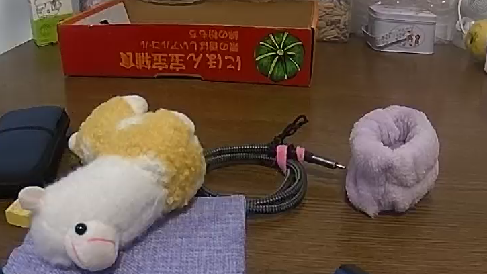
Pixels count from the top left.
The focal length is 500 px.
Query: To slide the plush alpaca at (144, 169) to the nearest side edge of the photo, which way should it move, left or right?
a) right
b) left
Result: b)
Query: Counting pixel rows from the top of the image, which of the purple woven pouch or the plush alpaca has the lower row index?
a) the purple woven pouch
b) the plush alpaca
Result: b)
